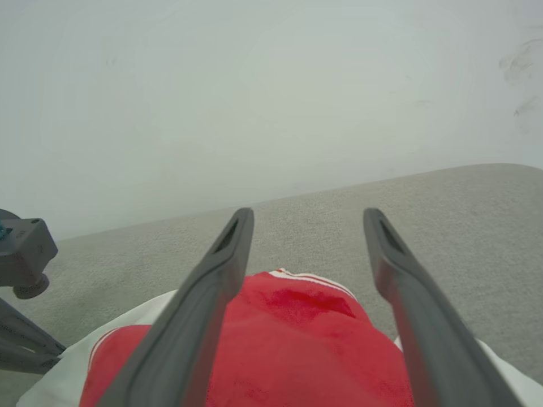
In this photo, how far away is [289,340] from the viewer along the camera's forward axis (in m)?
0.160

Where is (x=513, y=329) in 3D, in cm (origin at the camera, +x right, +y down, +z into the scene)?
(16.8, 8.9, 16.9)

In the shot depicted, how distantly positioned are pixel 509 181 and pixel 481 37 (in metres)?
0.300

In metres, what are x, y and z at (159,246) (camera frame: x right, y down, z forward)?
(-0.148, 0.057, 0.386)

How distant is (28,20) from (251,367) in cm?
68.7

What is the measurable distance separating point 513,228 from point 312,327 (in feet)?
0.766

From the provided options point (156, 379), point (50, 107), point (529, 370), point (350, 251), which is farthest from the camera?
point (50, 107)

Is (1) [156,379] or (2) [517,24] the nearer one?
(1) [156,379]

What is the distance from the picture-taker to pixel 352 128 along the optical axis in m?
0.533

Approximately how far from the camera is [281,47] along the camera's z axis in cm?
48.3

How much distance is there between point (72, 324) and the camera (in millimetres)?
287

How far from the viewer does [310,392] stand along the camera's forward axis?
5.09 inches

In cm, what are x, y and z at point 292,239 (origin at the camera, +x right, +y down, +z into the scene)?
(2.5, 4.2, 31.8)

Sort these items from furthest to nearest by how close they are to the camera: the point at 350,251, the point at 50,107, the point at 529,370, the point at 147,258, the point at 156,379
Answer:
1. the point at 50,107
2. the point at 147,258
3. the point at 350,251
4. the point at 529,370
5. the point at 156,379

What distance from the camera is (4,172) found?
652 mm

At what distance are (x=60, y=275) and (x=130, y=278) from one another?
12.4cm

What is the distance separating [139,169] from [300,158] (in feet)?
1.124

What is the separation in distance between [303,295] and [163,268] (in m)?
0.197

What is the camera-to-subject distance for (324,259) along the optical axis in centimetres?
27.4

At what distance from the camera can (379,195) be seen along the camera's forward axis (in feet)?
1.204

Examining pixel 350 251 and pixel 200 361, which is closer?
pixel 200 361

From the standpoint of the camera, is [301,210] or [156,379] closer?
[156,379]

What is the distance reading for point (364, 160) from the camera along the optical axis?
0.561m
